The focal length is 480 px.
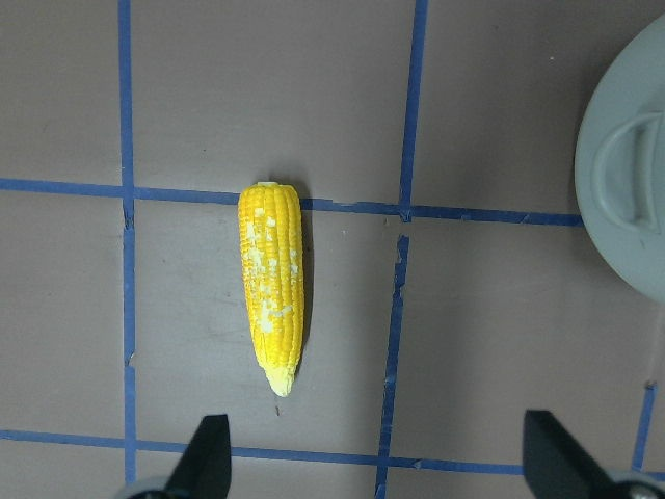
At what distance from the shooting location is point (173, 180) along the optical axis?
1.348 ft

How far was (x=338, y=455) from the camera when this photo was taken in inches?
17.85

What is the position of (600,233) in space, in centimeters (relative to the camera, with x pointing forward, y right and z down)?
(35.6, 19.6, -1.3)

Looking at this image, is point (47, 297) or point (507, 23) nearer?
point (507, 23)

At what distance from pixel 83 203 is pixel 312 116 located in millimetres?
210

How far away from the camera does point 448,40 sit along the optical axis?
38.7cm

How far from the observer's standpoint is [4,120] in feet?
1.324

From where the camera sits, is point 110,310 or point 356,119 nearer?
point 356,119

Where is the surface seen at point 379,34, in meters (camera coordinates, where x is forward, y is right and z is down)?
(0.387, 0.036, -0.174)

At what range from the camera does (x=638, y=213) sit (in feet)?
0.974

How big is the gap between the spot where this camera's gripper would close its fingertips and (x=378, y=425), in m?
0.307

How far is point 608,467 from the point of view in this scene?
45.1cm

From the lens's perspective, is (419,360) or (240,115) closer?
(240,115)

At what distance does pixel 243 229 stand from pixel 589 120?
27.4cm

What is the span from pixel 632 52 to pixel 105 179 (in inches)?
16.51

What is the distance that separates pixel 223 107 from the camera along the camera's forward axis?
400 mm

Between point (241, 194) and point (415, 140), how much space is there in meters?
0.150

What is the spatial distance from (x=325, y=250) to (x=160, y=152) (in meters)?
0.162

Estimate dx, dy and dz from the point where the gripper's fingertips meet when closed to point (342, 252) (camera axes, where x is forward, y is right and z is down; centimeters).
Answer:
(26.0, -0.6, -5.7)

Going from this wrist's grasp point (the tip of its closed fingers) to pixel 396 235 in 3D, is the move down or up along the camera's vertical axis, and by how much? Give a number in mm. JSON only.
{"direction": "up", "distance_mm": 71}

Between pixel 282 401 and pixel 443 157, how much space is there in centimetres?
26.2

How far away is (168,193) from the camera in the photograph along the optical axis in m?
0.413

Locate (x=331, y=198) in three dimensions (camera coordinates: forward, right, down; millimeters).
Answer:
(412, -3, -46)

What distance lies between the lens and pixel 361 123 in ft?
1.313

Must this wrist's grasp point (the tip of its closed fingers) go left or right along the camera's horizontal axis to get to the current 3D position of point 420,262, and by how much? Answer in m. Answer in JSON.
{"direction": "right", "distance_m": 0.062}
